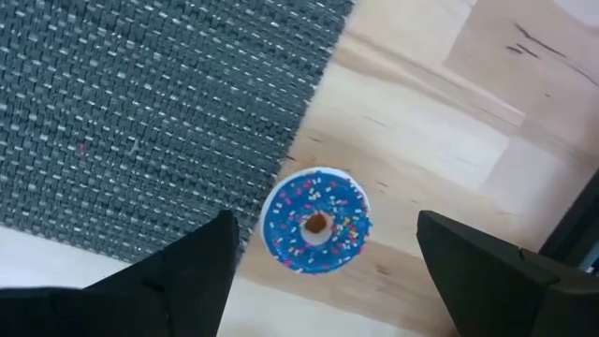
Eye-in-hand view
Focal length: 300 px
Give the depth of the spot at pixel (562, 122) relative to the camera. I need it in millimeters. 147 mm
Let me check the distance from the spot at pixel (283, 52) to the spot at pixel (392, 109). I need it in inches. 2.1 in
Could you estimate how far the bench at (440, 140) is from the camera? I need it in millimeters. 143 mm
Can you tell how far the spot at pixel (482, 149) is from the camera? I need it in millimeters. 146 mm
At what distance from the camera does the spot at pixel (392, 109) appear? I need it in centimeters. 13.6 cm
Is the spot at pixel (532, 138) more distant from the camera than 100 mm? yes
